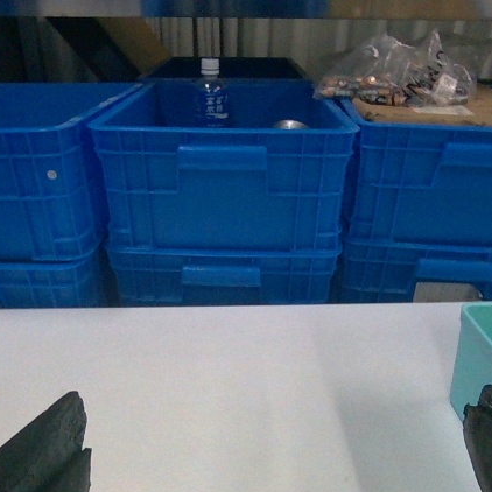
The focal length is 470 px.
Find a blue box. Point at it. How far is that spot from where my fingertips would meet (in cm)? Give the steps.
Where the fingertips would meet: pixel (281, 398), depth: about 10.0 cm
Blue box: pixel (251, 185), depth: about 57.1 cm
Forward = object depth - fingertip depth = 57.1 - 10.0 = 47.1 cm
Right of the fingertips: about 0.4 cm
Down from the fingertips: about -15.1 cm
Total distance = sqrt(forward^2 + right^2 + down^2) = sqrt(47.1^2 + 0.4^2 + (-15.1)^2) = 49.5 cm
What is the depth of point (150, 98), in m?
0.84
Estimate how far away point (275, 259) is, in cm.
62.0
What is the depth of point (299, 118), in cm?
90.4
